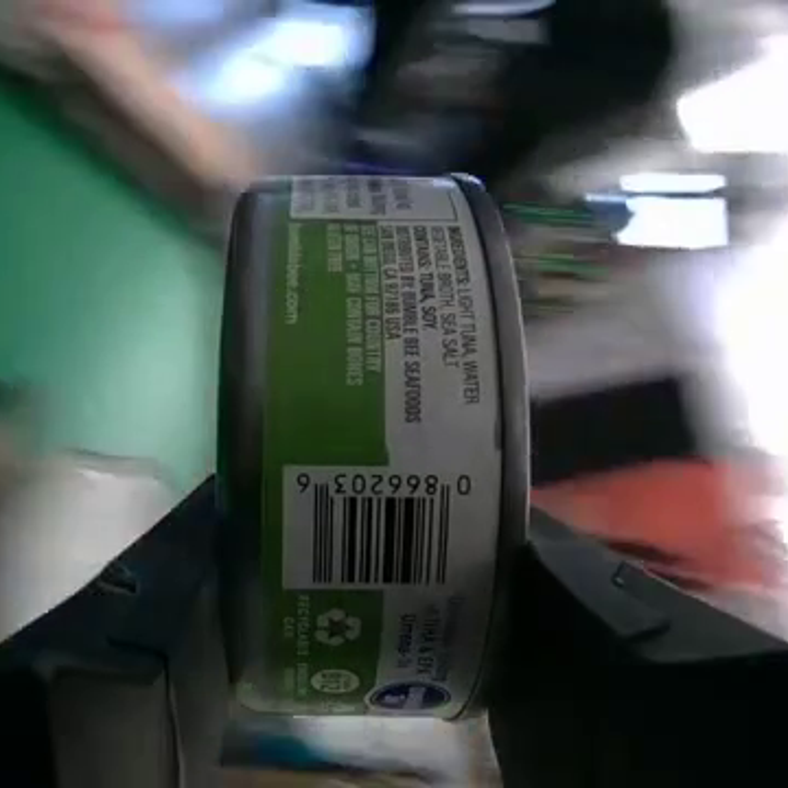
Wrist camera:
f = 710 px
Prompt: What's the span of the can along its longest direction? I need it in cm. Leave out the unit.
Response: 6.6

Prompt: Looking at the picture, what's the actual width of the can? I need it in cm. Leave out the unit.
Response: 3.3

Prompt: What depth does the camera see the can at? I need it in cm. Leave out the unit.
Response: 7.9

